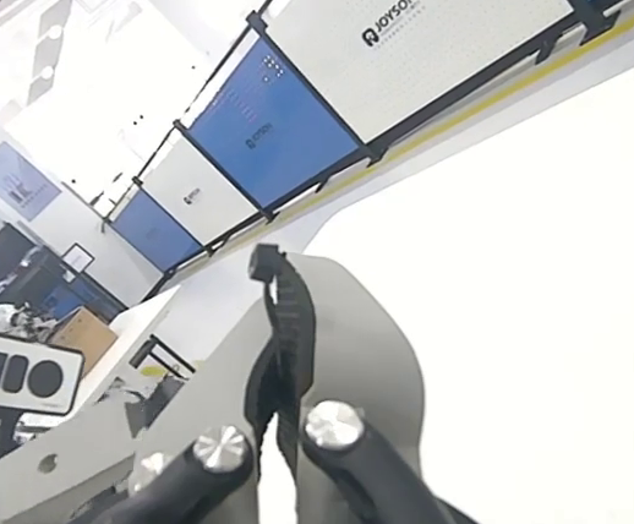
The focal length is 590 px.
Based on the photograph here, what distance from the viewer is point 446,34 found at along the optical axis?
2615mm

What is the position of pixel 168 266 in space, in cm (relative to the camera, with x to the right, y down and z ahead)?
(-144.3, 4.7, 540.6)

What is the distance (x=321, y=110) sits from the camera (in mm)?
3274

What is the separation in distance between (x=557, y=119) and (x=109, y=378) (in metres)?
1.381

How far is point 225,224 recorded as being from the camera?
4.518m

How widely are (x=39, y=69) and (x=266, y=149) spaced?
4.195 metres

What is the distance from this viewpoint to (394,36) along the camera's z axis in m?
2.731

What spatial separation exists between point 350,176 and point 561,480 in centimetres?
323.2

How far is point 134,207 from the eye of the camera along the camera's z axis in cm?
494.2

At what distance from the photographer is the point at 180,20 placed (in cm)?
657.0

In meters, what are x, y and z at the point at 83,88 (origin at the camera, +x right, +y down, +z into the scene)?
(-2.710, -2.019, 6.469)

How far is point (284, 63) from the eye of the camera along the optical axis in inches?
124.00

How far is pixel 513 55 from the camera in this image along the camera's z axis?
253.8cm

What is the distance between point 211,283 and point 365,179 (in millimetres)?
1462
